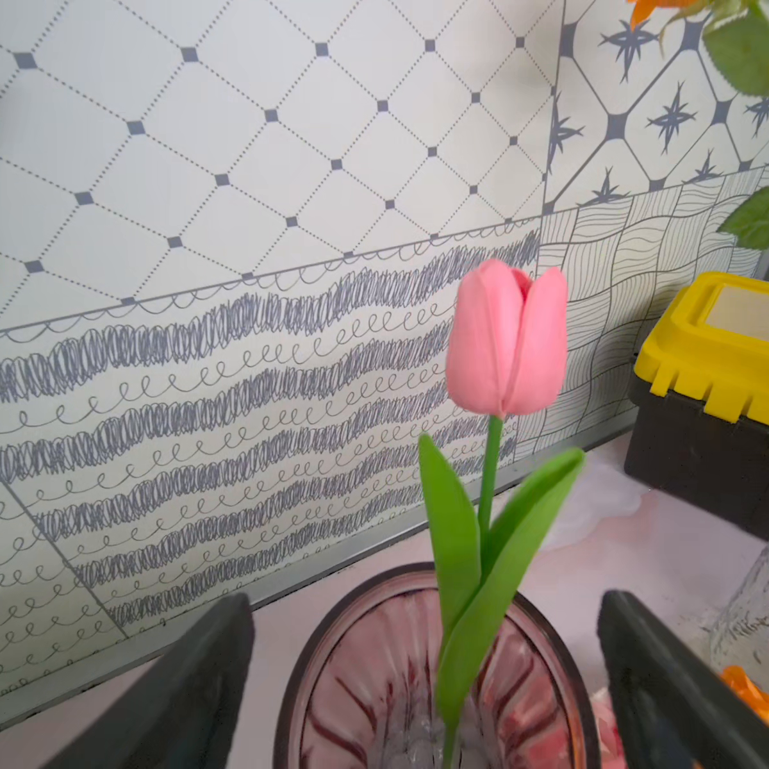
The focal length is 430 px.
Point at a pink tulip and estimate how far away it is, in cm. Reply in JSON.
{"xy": [507, 334], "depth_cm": 11.4}
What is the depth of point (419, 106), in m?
0.280
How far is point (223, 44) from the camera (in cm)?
22.1
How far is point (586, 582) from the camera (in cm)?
38.9
